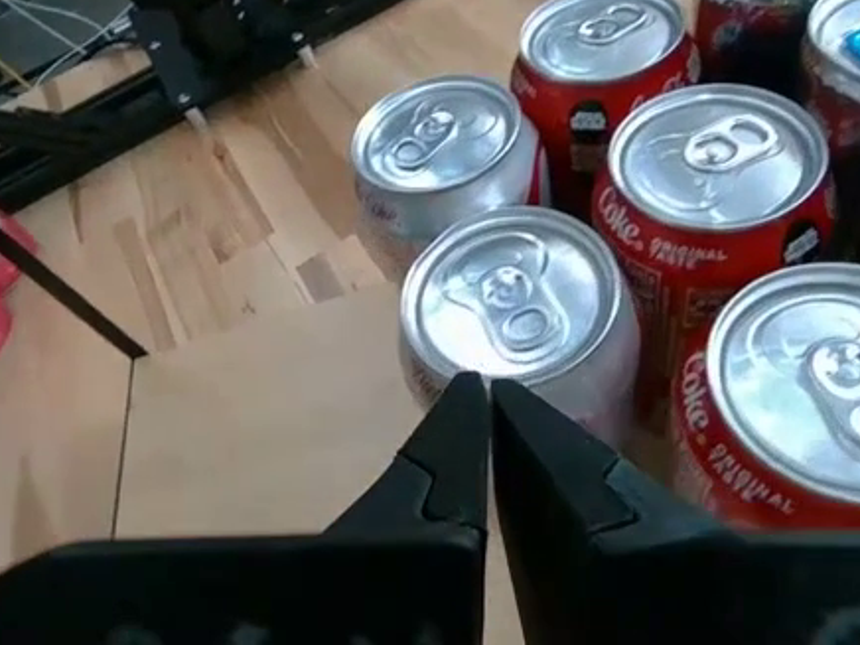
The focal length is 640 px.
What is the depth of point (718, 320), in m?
0.14
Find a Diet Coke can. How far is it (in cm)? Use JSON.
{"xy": [448, 150], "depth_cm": 19.6}
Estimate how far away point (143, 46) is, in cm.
58.5
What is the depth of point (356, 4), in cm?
56.3
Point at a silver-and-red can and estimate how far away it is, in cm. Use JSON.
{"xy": [610, 54], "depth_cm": 20.4}
